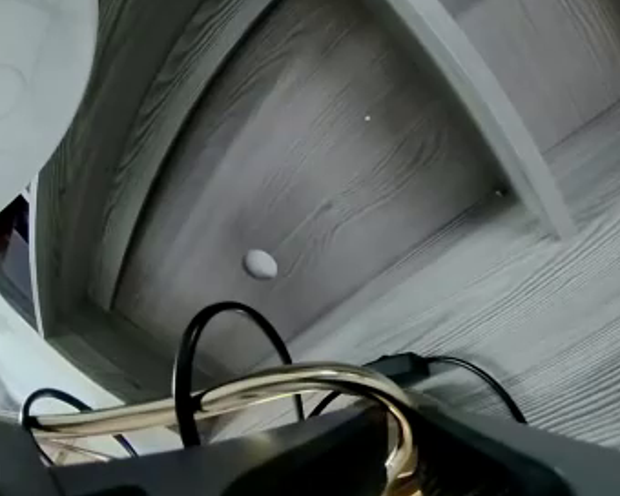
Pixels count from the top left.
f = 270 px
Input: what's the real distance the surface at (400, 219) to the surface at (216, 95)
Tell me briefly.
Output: ~23 centimeters
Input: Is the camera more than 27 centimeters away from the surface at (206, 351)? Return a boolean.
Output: True
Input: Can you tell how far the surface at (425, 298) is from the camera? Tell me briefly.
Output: 22 centimeters, roughly.
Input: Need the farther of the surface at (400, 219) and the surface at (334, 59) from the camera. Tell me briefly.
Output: The surface at (400, 219), I'd say.
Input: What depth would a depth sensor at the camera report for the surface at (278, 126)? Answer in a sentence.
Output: Its depth is about 28 centimeters.
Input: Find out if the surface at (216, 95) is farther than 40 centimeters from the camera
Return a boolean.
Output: False
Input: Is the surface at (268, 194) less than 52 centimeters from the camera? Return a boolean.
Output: True
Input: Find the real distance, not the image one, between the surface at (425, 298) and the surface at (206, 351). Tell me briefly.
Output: Around 43 centimeters, point to point.
